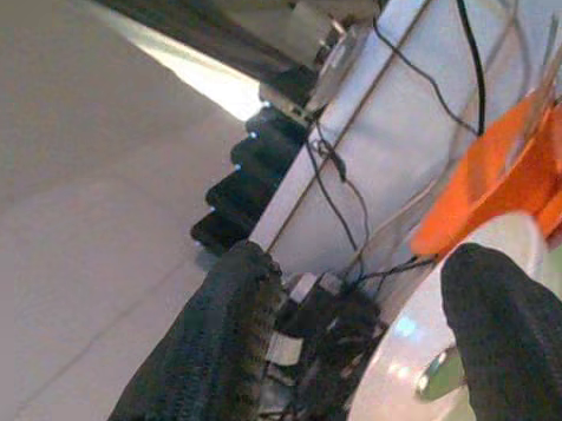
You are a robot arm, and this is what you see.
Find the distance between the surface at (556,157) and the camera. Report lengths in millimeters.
It's about 398 millimeters away.
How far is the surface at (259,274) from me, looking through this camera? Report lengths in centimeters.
Depth: 9.1 centimeters.
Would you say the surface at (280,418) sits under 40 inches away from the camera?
Yes
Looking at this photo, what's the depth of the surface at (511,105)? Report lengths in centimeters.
Its depth is about 56.3 centimeters.
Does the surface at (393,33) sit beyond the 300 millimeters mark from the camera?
Yes
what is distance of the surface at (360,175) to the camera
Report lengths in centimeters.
It's roughly 67.3 centimeters from the lens.
